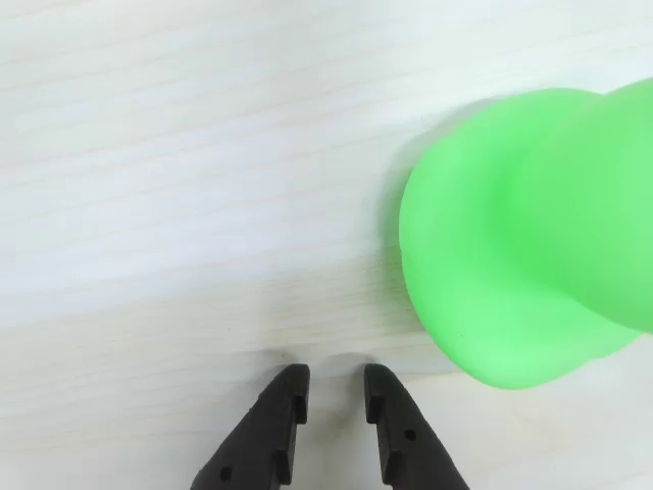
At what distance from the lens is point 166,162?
3.96 inches

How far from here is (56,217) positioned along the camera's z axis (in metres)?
0.106

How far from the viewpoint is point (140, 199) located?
103mm

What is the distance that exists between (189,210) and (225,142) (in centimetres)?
2.2

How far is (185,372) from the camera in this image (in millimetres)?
110

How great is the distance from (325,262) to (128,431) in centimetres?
8.2

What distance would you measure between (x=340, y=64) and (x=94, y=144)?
0.071m

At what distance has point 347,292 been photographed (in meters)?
0.105

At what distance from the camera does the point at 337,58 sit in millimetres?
94

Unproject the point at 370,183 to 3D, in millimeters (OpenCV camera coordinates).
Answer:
(20, -24, 98)

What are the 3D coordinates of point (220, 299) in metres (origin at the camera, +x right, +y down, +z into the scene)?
(-0.023, 0.010, 0.107)

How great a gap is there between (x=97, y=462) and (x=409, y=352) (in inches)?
4.12

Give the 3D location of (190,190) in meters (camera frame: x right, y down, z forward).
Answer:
(-0.031, -0.022, 0.101)

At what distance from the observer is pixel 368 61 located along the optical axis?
9.3cm

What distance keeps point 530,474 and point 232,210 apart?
11.8cm

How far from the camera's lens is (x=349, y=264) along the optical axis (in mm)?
102

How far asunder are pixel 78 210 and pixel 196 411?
0.070 metres

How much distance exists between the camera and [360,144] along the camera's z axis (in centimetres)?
9.7
